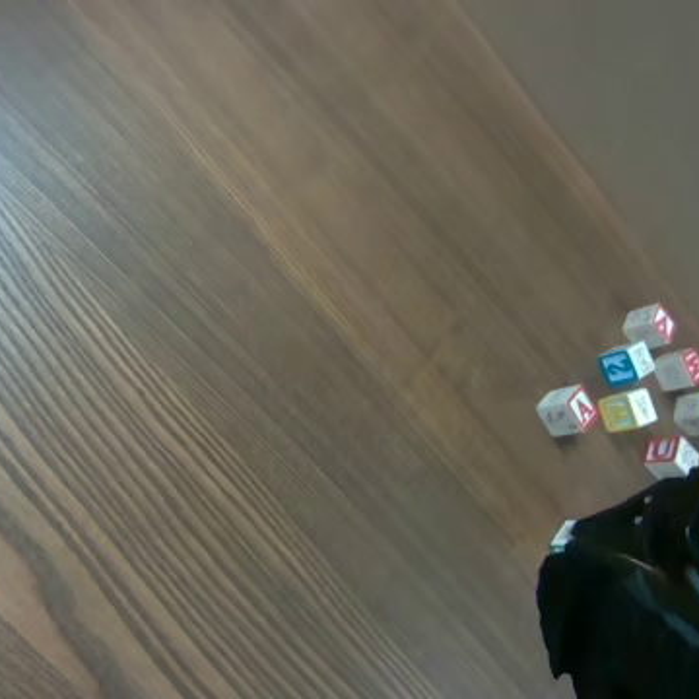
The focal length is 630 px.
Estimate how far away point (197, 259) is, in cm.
40.9
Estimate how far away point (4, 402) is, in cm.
33.3
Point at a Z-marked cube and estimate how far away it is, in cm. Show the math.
Location: (567, 408)
Edges: (544, 423), (591, 400)
Span in pixels = √((591 − 544)² + (423 − 400)²) = 52 px
Physical span ≈ 4.1 cm
Distance = focal length × physical span ÷ span in pixels = 630 × 4.1 ÷ 52 = 49.7 cm
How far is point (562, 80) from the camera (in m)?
0.612
